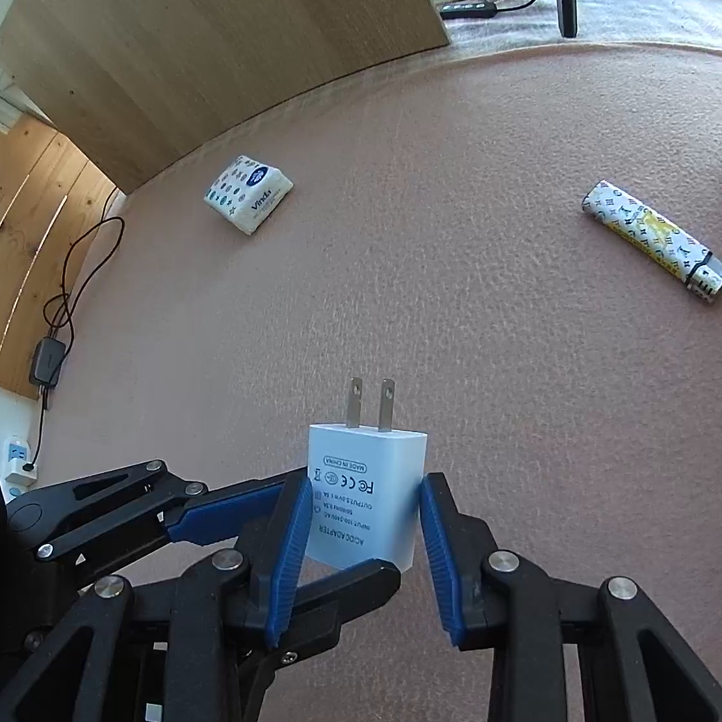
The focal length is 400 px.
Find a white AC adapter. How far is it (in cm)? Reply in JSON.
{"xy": [365, 496], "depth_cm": 11.7}
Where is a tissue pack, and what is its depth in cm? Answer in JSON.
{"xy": [247, 194], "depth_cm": 27.3}
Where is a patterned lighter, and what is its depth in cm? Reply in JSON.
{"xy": [653, 239], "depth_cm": 14.2}
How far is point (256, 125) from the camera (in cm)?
38.0
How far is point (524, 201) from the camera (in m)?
0.191
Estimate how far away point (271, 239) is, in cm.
28.3
